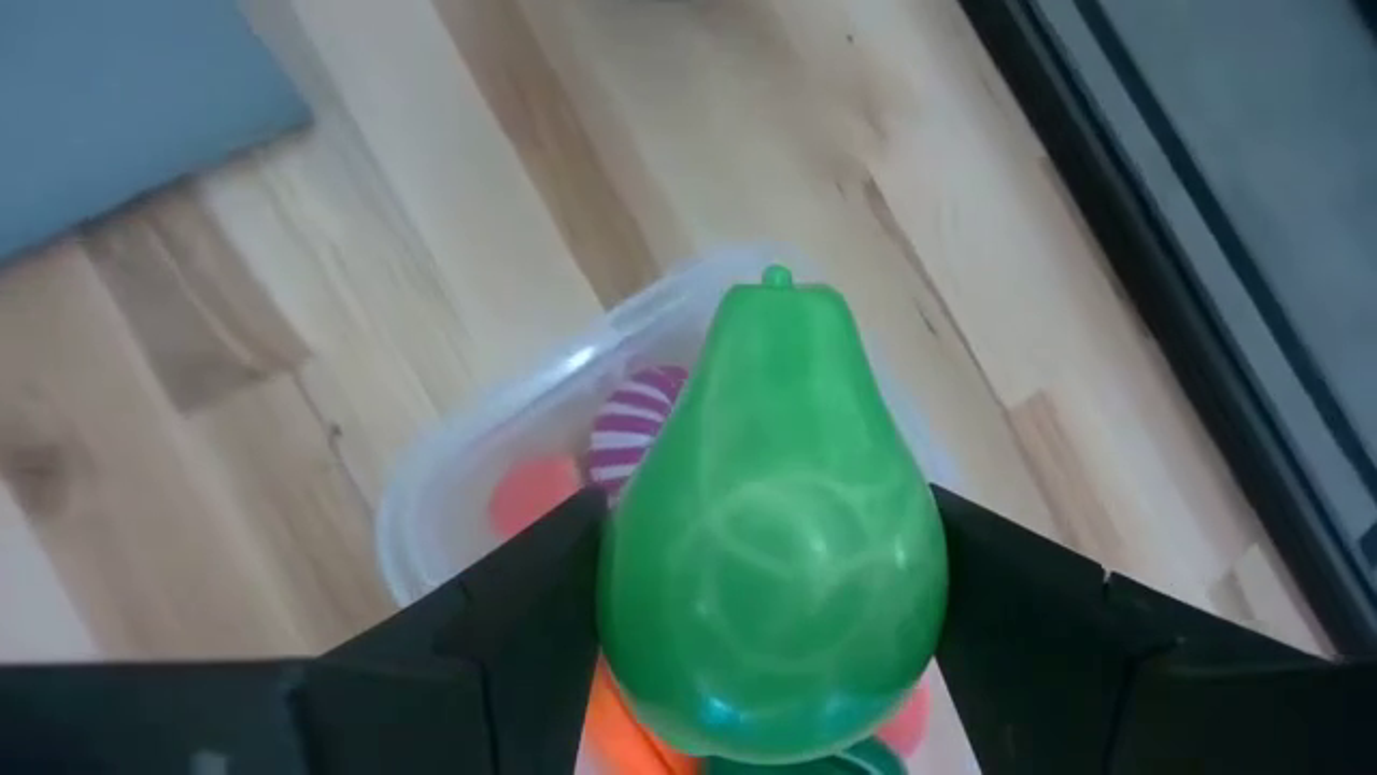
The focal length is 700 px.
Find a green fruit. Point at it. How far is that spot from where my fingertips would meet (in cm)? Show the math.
Where the fingertips would meet: pixel (759, 510), depth ≈ 10.9 cm
Green fruit: pixel (771, 573), depth ≈ 7.5 cm
Forward = object depth - fingertip depth = 7.5 - 10.9 = -3.4 cm
Right of the fingertips ≈ -0.2 cm
Down from the fingertips ≈ 0.1 cm
Distance = √(forward² + right² + down²) = √((-3.4)² + (-0.2)² + 0.1²) = 3.4 cm
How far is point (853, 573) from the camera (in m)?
0.076
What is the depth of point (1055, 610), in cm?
6.7
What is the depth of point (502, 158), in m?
0.250
